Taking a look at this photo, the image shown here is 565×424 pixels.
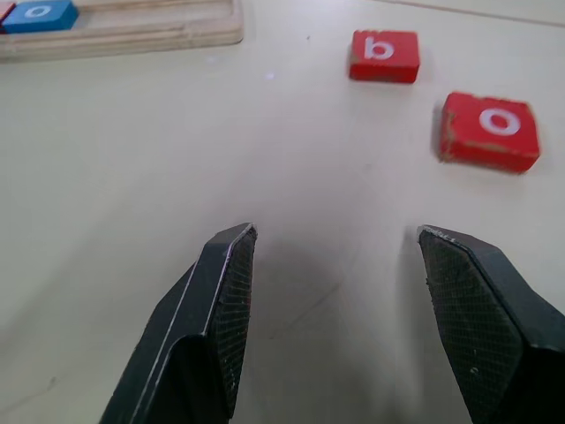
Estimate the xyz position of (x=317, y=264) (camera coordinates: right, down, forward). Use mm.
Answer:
(12, 16, 106)

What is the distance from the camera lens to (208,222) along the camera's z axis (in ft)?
0.377

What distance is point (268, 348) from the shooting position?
9.1 centimetres

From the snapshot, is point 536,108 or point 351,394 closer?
point 351,394

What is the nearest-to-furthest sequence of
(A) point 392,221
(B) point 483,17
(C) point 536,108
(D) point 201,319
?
(D) point 201,319, (A) point 392,221, (C) point 536,108, (B) point 483,17

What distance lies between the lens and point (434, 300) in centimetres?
9.4

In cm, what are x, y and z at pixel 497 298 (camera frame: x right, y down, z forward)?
(4.0, 1.6, 6.3)

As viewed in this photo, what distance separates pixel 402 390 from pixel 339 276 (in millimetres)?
33

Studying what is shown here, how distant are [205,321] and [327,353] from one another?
0.043 metres

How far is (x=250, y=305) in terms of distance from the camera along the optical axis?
9.7 cm

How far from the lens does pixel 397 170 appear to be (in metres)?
0.128

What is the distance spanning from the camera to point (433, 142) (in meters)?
0.136

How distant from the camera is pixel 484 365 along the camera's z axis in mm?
65

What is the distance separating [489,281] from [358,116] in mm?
95

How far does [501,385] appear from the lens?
0.060 m

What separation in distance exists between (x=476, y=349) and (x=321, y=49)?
154 mm

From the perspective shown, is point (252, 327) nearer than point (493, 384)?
No

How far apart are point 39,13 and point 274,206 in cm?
19.3

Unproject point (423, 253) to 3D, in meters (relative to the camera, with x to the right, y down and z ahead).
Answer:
(0.044, 0.013, 0.105)

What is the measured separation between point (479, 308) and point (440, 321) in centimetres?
2.3

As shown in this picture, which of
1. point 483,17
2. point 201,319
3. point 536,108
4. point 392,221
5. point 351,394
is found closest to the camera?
point 201,319

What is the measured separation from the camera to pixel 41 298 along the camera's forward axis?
0.101 m
